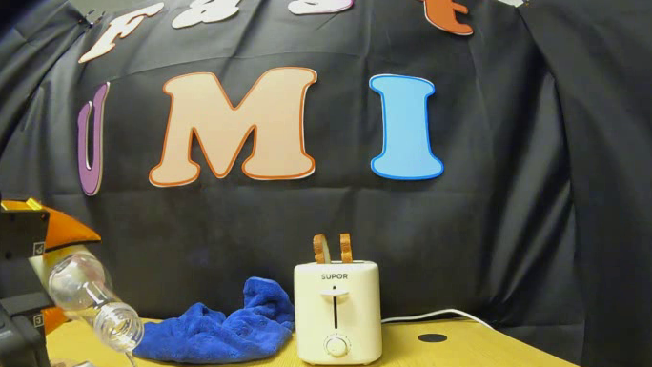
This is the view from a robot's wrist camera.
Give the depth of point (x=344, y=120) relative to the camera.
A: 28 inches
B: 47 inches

A: 28 inches

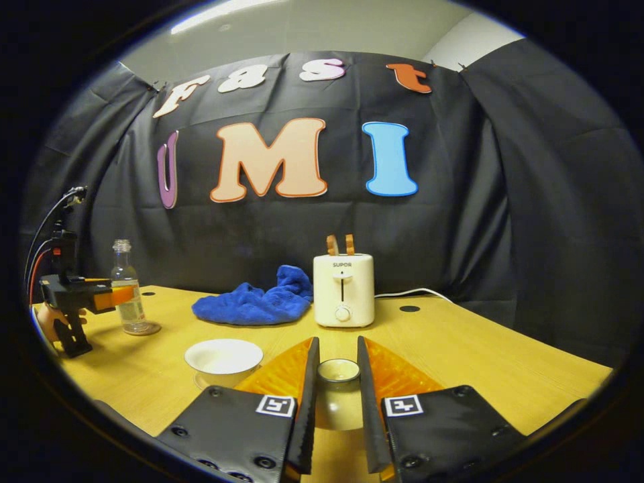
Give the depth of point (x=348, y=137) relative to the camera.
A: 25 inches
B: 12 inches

A: 25 inches

